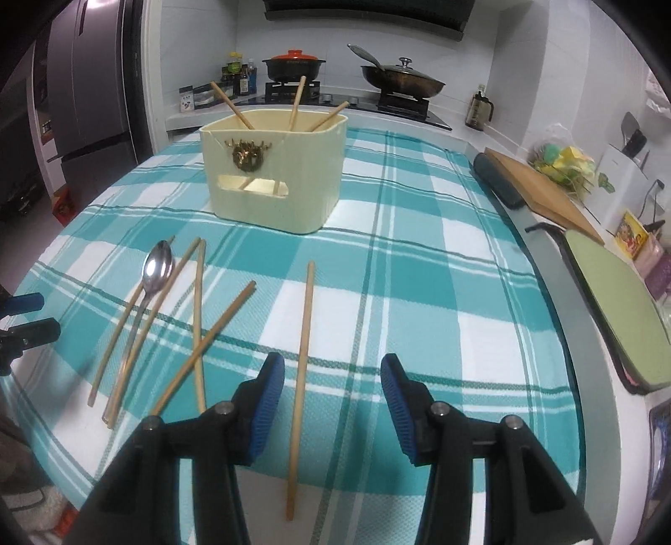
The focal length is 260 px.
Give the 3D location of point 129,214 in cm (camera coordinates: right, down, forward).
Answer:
(-33.8, -12.8, 32.0)

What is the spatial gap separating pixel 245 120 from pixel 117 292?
0.279 m

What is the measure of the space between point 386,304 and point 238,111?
1.059 feet

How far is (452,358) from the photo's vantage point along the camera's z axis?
8.03 inches

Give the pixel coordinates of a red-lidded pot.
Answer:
(292, 63)

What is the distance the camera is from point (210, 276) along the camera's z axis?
0.809ft

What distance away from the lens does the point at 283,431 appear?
6.21 inches

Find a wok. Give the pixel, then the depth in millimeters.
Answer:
(398, 79), 619 millimeters

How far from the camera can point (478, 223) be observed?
360mm

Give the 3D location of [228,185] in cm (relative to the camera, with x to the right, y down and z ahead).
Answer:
(-12.4, -12.7, 27.6)

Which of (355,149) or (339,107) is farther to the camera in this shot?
(355,149)

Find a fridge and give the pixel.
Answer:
(84, 83)

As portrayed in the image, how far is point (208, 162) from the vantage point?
0.255m

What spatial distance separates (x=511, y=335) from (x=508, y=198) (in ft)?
0.939

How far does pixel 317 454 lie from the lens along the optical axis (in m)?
0.149

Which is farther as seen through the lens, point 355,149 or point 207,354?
point 355,149

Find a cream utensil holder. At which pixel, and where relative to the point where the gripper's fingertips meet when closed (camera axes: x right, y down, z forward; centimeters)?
(274,168), offset (-5.9, -16.1, 11.1)

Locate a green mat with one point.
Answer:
(615,301)

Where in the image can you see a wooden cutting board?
(542, 184)

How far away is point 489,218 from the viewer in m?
0.384

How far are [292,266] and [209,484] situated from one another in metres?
0.232

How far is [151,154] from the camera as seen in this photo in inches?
26.74
